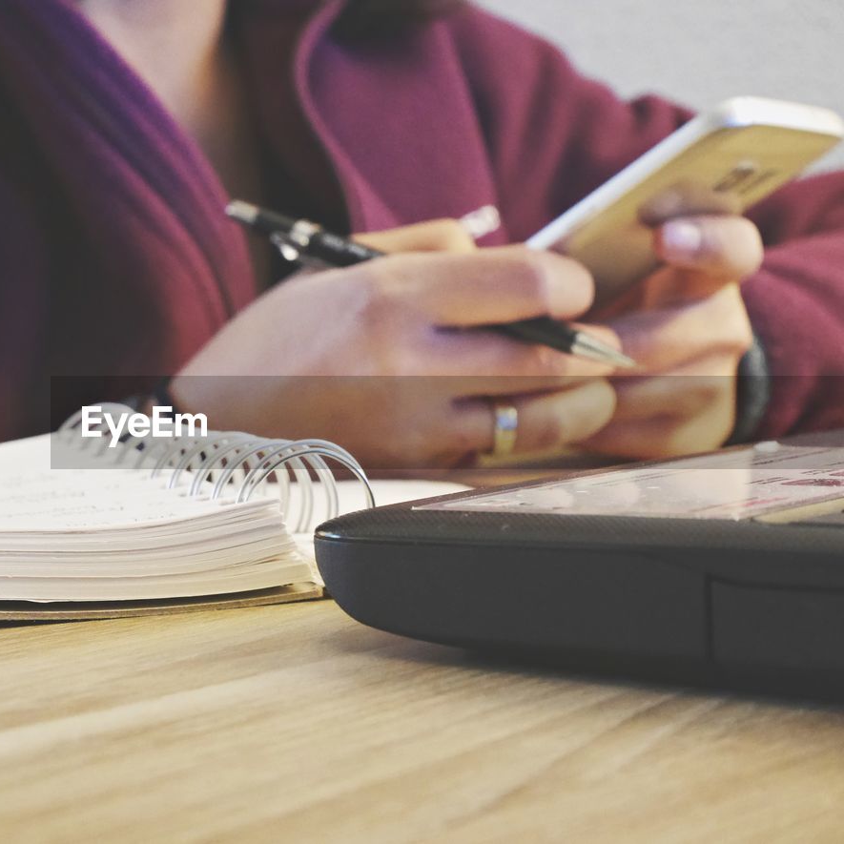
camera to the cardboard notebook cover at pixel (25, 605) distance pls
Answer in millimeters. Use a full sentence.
In camera coordinates, the cardboard notebook cover at pixel (25, 605) has a depth of 332 mm.
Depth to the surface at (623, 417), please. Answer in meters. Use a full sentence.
The depth of the surface at (623, 417) is 0.599 m.
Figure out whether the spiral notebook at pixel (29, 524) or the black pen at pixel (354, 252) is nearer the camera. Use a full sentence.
Out of the black pen at pixel (354, 252) and the spiral notebook at pixel (29, 524), closest to the camera is the spiral notebook.
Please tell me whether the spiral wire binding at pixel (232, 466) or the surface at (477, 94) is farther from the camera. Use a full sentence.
Comparing the surface at (477, 94) and the spiral wire binding at pixel (232, 466), the more distant object is the surface at (477, 94).
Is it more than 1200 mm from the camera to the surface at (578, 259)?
no
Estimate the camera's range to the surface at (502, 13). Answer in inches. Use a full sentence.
The camera sees the surface at (502, 13) at a depth of 25.5 in.
